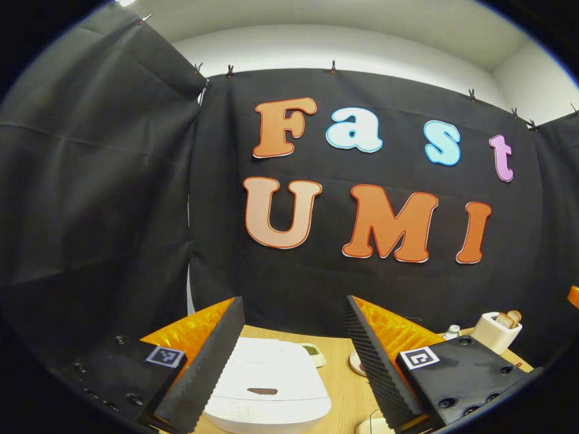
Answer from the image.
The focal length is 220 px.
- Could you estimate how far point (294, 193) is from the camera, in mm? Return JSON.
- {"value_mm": 857}
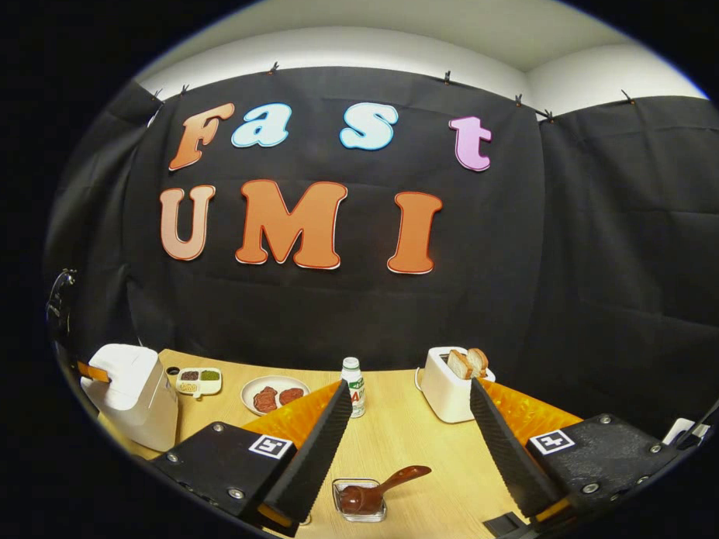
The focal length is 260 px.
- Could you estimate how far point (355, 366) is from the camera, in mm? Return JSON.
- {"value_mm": 499}
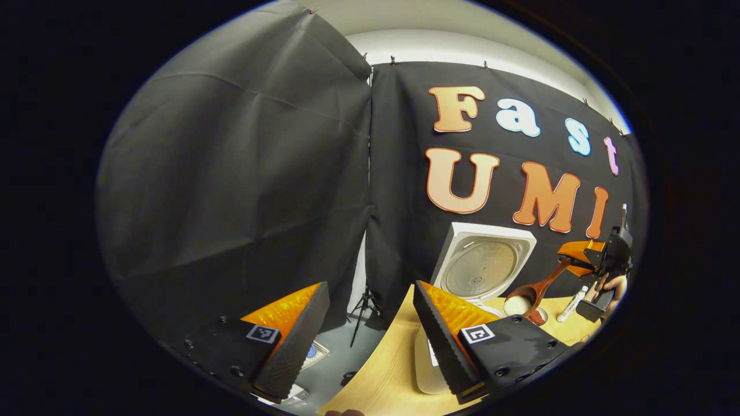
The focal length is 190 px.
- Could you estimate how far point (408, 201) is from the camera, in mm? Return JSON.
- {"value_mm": 921}
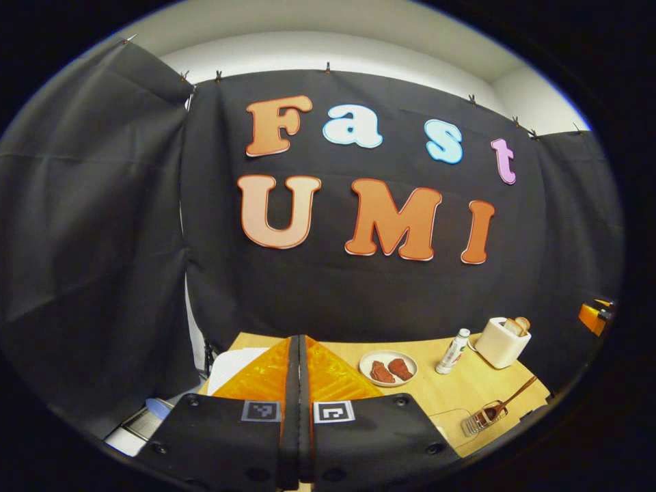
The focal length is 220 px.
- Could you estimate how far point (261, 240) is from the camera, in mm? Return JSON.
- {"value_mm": 839}
